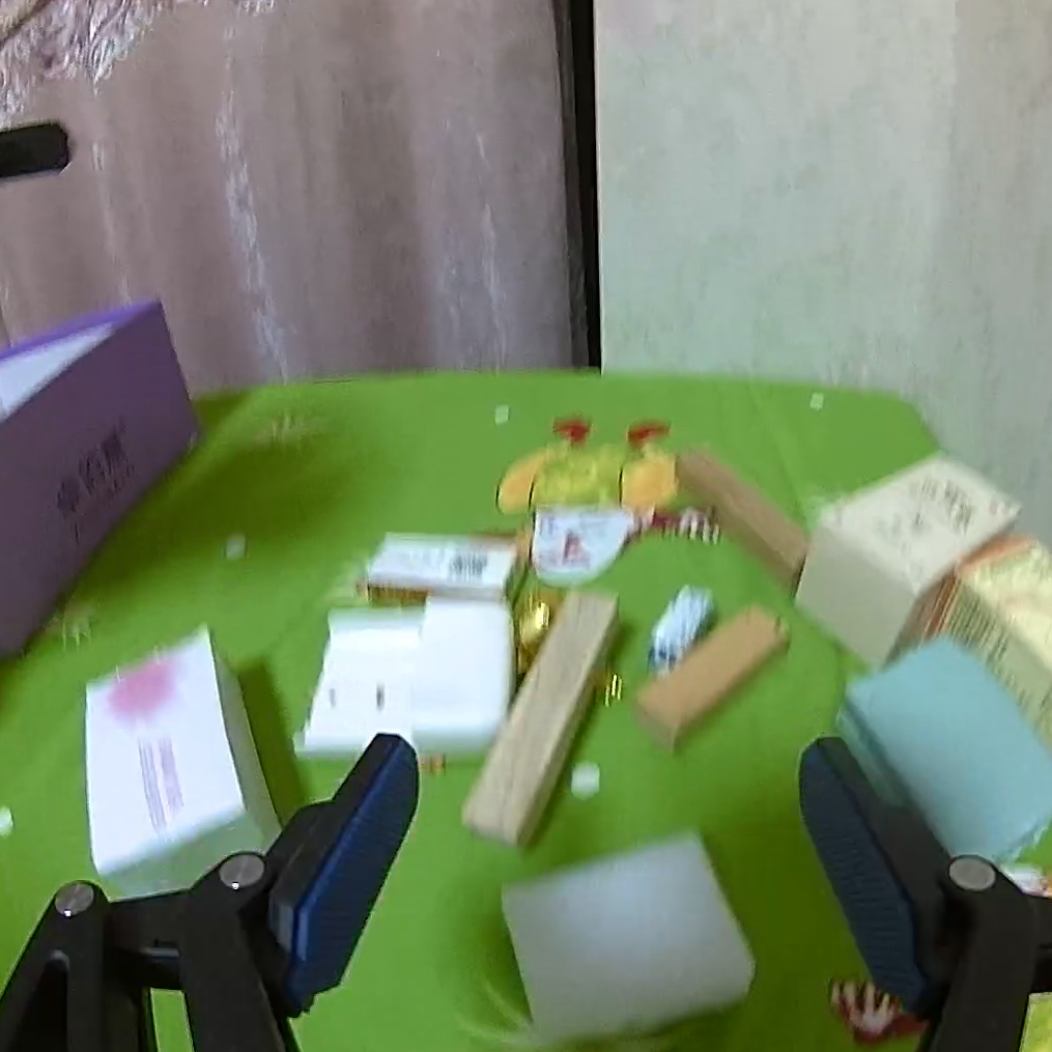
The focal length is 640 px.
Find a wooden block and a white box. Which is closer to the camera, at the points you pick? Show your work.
Wooden block: pixel (505, 806), depth ≈ 20.0 cm
White box: pixel (885, 549), depth ≈ 22.5 cm
Comparison: 20.0 < 22.5
Closer to the camera: wooden block
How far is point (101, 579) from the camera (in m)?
0.307
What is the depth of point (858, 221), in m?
0.345
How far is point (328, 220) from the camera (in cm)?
52.7
